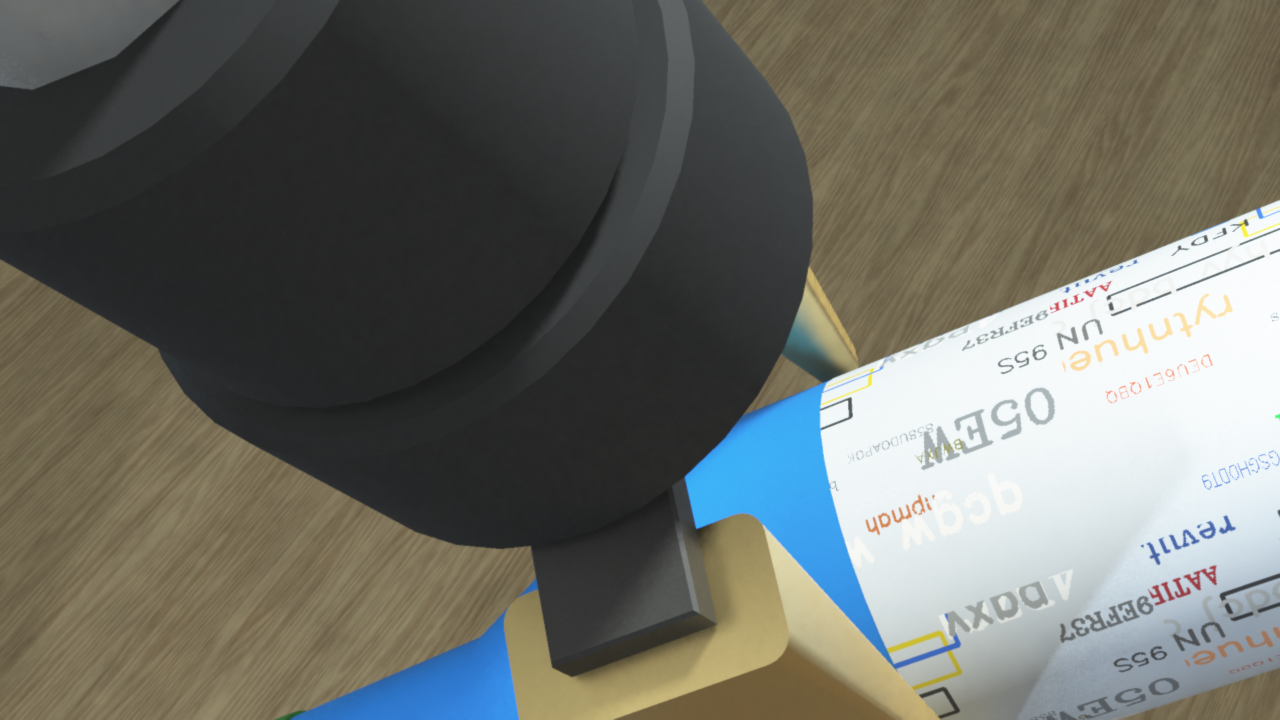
Q: distance between the surface at (23, 35) and the surface at (979, 491)?
20 centimetres.

Does the surface at (541, 681) or the surface at (23, 35) sit farther from the camera?
The surface at (541, 681).

How far back from the lens is the surface at (842, 113)?
225 centimetres.

I'd like the distance from the camera to the surface at (979, 491).
32 centimetres.

Looking at this photo, what's the depth of the surface at (457, 243)?
19 centimetres.

Checking: how far is the surface at (763, 670) from my camera right now?
23 centimetres.

The surface at (420, 529) is how far from the camera?
24 centimetres.

